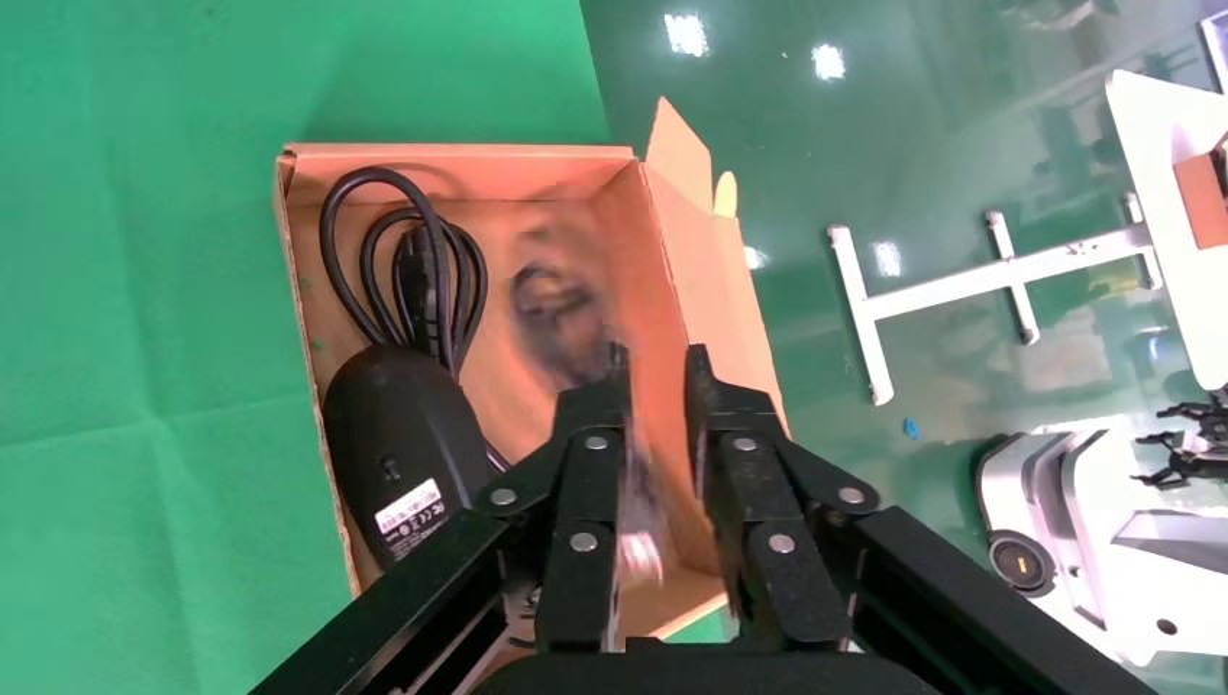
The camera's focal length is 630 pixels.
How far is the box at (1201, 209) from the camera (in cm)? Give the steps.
Actual span ≈ 15.6 cm
Edges: (1201, 154), (1201, 249)
Apparent span = 249 − 154 = 95 px
Distance = focal length × actual span ÷ apparent span = 630 × 15.6 ÷ 95 = 103.5 cm
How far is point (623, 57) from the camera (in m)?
1.33
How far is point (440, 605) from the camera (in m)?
0.08
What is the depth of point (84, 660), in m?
0.22
